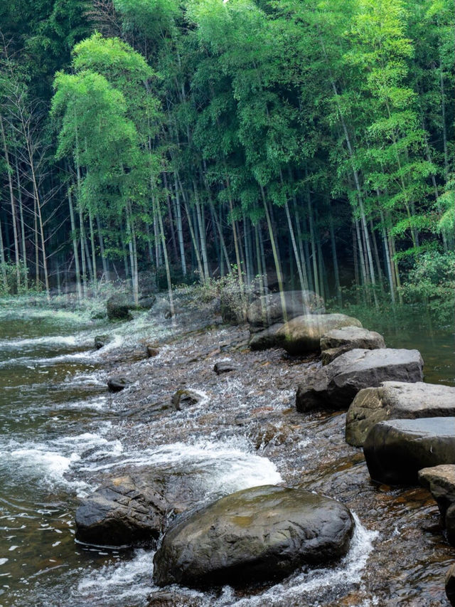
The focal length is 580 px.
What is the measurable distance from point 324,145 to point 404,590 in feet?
46.0

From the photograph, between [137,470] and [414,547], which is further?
[137,470]

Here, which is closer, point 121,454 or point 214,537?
point 214,537

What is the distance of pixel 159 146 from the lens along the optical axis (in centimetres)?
2017

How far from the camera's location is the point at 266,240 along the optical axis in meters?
22.8

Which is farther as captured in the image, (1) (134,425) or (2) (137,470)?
(1) (134,425)

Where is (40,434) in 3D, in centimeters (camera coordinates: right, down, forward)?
(-223, 156, 694)

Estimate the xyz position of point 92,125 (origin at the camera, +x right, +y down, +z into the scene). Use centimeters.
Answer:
(-416, -546, 1788)

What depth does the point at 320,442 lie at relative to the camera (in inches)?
213

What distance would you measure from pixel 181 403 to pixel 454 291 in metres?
7.15

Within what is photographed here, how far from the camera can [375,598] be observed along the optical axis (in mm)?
3016

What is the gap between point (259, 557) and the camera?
331 cm

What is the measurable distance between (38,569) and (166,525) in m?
0.94

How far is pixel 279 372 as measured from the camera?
8406mm

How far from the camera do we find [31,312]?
1995cm

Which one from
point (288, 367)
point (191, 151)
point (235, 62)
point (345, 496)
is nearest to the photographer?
point (345, 496)

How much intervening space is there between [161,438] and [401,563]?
11.6 ft

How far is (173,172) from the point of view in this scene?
20234 millimetres

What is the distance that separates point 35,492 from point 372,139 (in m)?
11.8

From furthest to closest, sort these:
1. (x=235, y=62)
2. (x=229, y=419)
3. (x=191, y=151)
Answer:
1. (x=191, y=151)
2. (x=235, y=62)
3. (x=229, y=419)

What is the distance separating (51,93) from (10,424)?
22391 mm

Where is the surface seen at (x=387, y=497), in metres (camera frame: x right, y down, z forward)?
(1.11, 1.35, 4.04)

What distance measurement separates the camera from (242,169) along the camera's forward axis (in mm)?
17531
